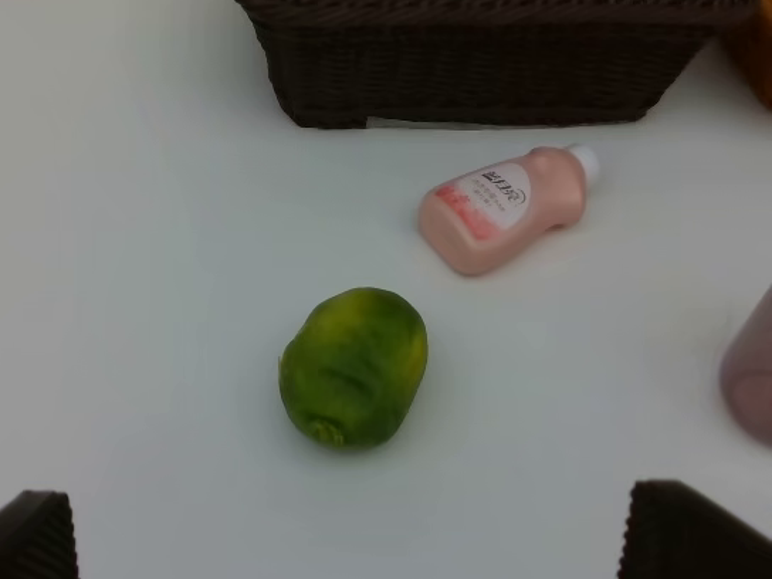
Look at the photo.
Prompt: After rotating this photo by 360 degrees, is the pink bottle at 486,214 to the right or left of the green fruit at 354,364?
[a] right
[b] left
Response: a

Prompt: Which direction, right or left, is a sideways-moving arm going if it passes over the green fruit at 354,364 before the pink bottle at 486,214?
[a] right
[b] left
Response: a

